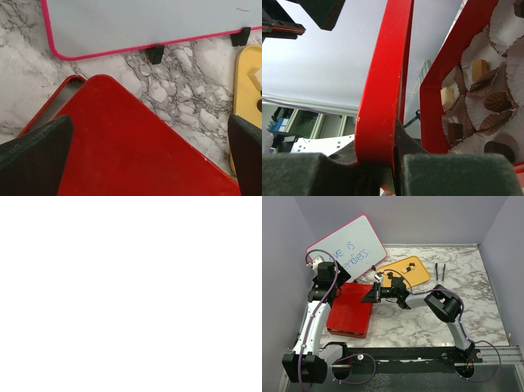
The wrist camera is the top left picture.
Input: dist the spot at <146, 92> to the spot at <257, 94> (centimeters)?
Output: ~19.9 cm
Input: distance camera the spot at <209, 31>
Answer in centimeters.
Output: ~37.1 cm
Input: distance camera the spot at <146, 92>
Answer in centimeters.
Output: ~37.8 cm
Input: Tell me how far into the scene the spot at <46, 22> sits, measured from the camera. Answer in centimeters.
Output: ~28.3 cm
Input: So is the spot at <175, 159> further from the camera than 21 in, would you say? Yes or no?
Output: no
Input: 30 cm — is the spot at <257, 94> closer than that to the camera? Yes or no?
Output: no
